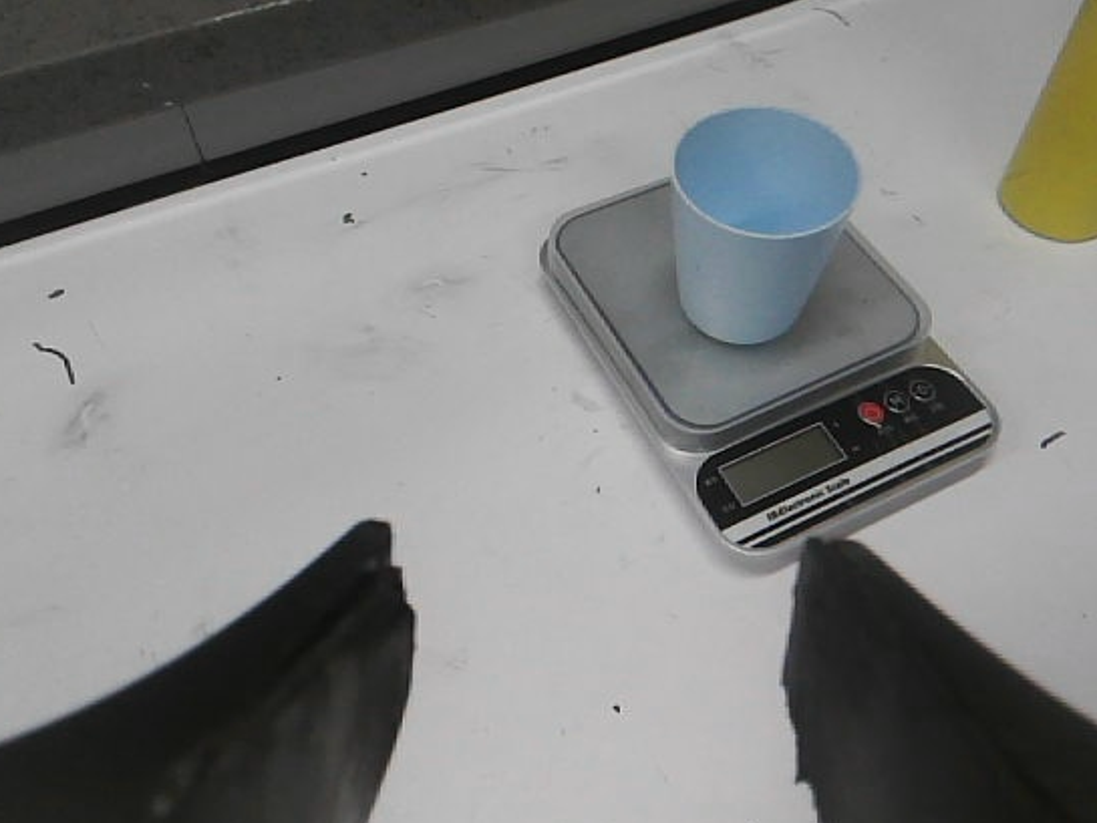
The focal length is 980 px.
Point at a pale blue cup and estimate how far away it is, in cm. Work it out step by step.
Pixel: (765, 176)
Endpoints: (765, 109), (765, 341)
Apparent span = 341 − 109 = 232 px
Real span ≈ 9.8 cm
Depth = focal length × real span / apparent span = 980 × 9.8 / 232 = 41.4 cm
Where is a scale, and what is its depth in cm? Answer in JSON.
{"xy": [802, 435], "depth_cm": 43.4}
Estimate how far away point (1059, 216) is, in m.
0.534
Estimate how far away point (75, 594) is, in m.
0.404
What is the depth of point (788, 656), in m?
0.123
